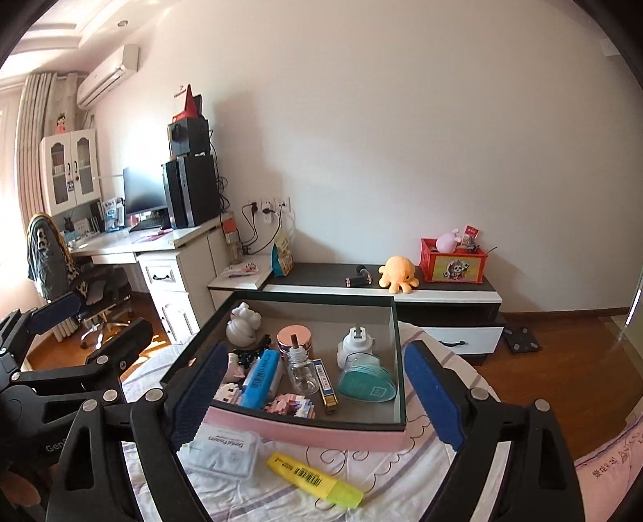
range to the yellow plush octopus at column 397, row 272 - 108 cm
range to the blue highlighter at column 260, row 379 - 26 cm
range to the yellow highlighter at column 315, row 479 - 17 cm
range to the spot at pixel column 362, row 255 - 139 cm
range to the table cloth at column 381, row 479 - 17 cm
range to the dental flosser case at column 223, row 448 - 18 cm
